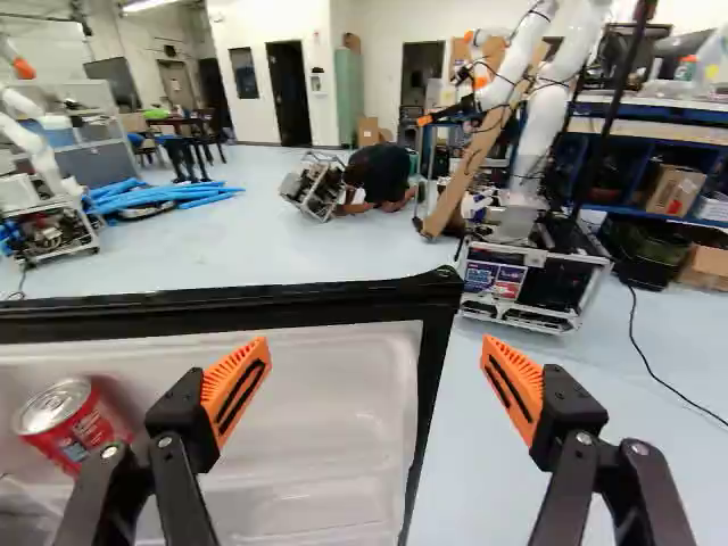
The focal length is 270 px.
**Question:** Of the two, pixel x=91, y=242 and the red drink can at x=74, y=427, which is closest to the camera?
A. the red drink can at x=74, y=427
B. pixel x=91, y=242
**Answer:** A.

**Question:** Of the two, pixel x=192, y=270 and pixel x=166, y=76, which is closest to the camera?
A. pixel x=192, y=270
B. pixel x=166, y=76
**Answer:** A.

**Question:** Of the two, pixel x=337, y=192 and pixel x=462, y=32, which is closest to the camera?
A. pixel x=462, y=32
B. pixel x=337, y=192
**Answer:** B.

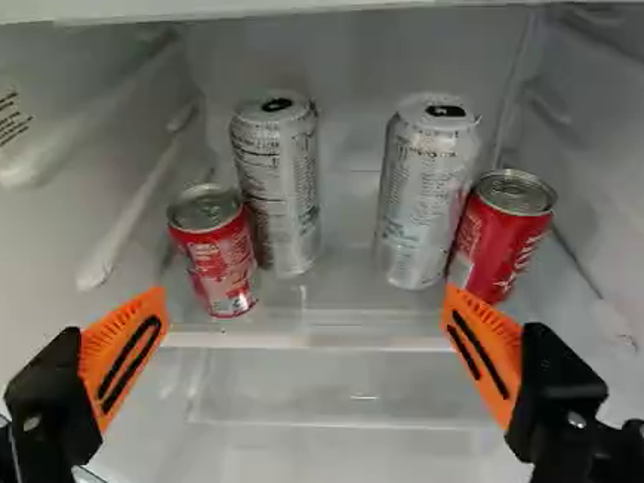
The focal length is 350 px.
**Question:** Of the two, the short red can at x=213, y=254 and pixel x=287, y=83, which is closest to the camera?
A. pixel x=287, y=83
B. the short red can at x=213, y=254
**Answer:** B.

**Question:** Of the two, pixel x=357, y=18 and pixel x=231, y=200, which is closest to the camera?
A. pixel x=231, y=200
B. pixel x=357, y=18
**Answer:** A.

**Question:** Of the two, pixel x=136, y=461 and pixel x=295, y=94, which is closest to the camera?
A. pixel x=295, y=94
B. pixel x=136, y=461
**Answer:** A.

